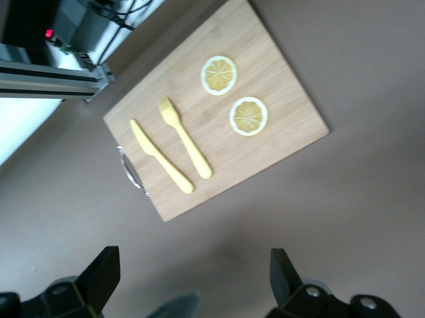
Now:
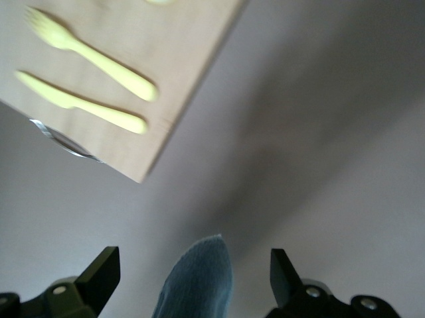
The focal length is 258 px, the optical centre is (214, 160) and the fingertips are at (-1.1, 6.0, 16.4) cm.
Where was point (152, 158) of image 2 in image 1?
[183, 211]
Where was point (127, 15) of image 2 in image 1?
[218, 129]
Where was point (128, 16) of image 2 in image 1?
[219, 130]
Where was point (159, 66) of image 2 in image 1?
[221, 163]
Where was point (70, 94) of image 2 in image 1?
[155, 148]
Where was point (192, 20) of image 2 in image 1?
[254, 152]
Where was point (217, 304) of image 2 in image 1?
out of view
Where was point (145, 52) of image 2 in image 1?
[217, 151]
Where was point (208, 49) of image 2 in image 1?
[255, 171]
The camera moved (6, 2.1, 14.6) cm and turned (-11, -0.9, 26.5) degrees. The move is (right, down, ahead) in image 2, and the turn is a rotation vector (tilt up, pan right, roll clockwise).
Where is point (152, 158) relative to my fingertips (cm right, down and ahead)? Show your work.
Same point in image 1: (183, 211)
Lens distortion: small
Without the rotation = (183, 211) rotated by (11, 0.9, -26.5) degrees = (202, 170)
Disparity in x = 202 - 152 = 50 px
Pixels from centre = 202 - 214 = -12 px
Depth = (focal length × move right - pixels from centre × move ahead) / disparity = (258 × 6 - (-12) × 14.6) / 50 = (1548 - (-175.2)) / 50 = 1723.2 / 50 = 34.5 cm
Right of the camera = (x - centre x) × depth / focal length = (152 - 214) × 34.5 / 258 = -8.3 cm
Down from the camera = (y - centre y) × depth / focal length = (158 - 160) × 34.5 / 258 = -0.3 cm
Offset = (right, down, depth) - fingertips = (-8.3, -0.3, 34.5) - (-1.1, 6.0, 16.4) = (-7.2, -6.3, 18.1) cm
If I closed now, would that point be between the fingertips? no
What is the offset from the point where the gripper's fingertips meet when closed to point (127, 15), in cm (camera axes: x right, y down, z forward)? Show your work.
Same point in image 1: (218, 129)
Lens distortion: small
Without the rotation = (218, 129) rotated by (11, 0.9, -26.5) degrees = (196, 79)
Disparity in x = 196 - 127 = 69 px
Pixels from centre = 196 - 214 = -18 px
Depth = (focal length × move right - pixels from centre × move ahead) / disparity = (258 × 6 - (-18) × 14.6) / 69 = (1548 - (-262.8)) / 69 = 1810.8 / 69 = 26.2 cm
Right of the camera ≈ -8.9 cm
Down from the camera ≈ -14.9 cm
Offset = (right, down, depth) - fingertips = (-8.9, -14.9, 26.2) - (-1.1, 6.0, 16.4) = (-7.8, -20.9, 9.8) cm
If I closed now, would that point be between the fingertips? no
